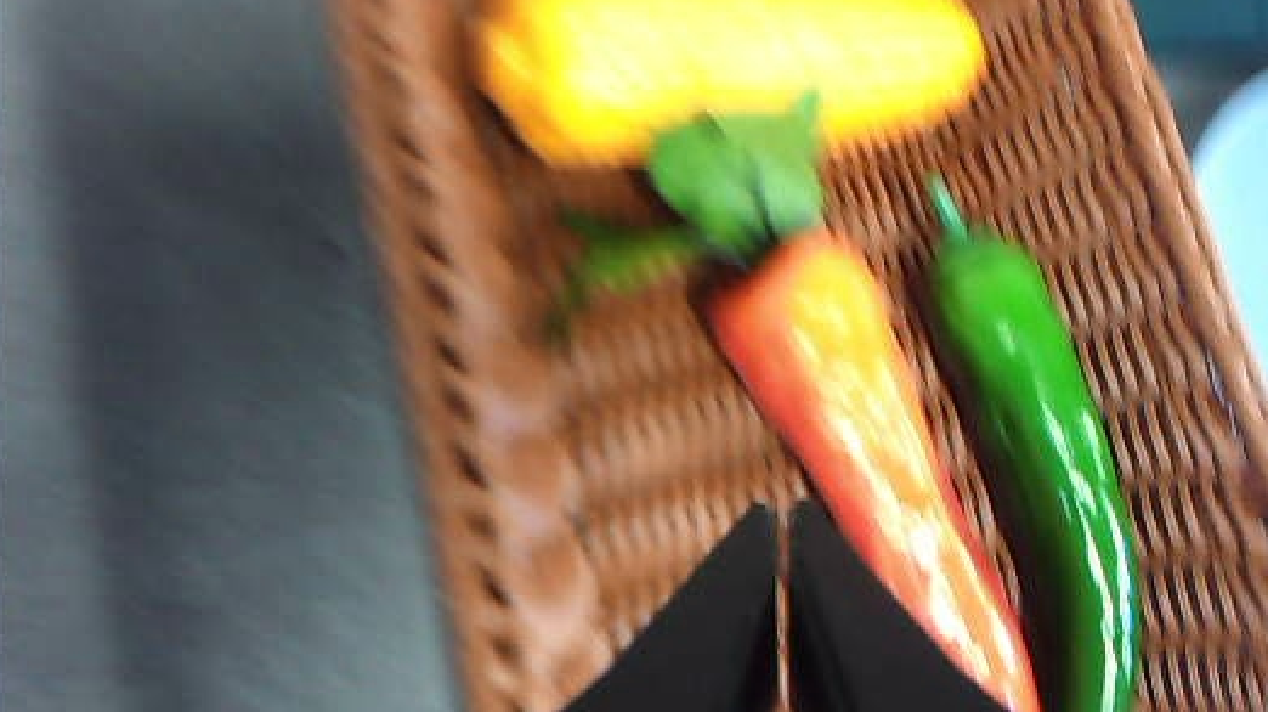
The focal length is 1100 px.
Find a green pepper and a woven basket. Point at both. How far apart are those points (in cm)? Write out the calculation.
Green pepper: at (1004, 336), depth ~ 27.9 cm
Woven basket: at (589, 465), depth ~ 26.0 cm
Difference in the image plane ~ 10.5 cm
Depth difference = 27.9 - 26.0 = 1.9 cm
Straight-line distance = sqrt(difference in the image plane**2 + depth difference**2) = sqrt(10.5**2 + 1.9**2) = 10.7 cm
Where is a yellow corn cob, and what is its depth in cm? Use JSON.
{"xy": [601, 52], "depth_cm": 23.5}
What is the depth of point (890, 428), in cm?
25.4
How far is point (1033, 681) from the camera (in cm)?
28.6
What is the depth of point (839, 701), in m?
0.084
